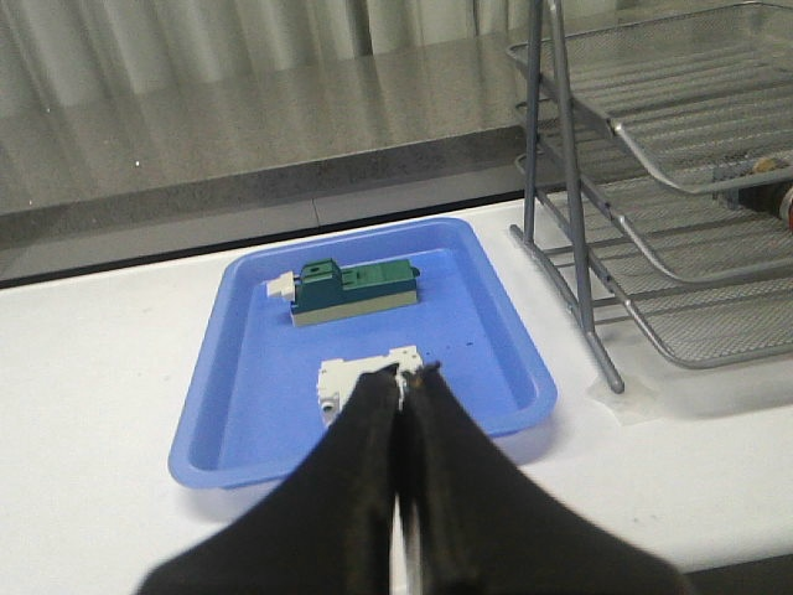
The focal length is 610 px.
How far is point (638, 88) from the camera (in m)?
0.53
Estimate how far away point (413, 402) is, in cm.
10.3
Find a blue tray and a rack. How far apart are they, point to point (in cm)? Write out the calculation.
Blue tray: at (252, 420), depth ~ 46.4 cm
Rack: at (664, 110), depth ~ 47.2 cm
Gap in the image plane ~ 39.6 cm
Depth gap = 47.2 - 46.4 = 0.8 cm
Total distance = sqrt(gap in the image plane**2 + depth gap**2) = sqrt(39.6**2 + 0.8**2) = 39.6 cm
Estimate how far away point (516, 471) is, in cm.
8.0
